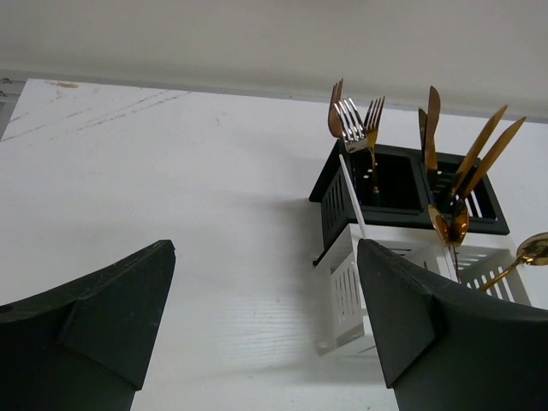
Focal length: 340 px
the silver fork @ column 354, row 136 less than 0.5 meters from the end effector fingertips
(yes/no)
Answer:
Yes.
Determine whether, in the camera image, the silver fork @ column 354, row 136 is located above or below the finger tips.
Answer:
Above.
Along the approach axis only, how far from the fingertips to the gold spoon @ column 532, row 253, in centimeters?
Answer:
8.9 centimeters.
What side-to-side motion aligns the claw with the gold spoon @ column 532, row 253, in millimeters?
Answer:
Right: 256 millimeters.
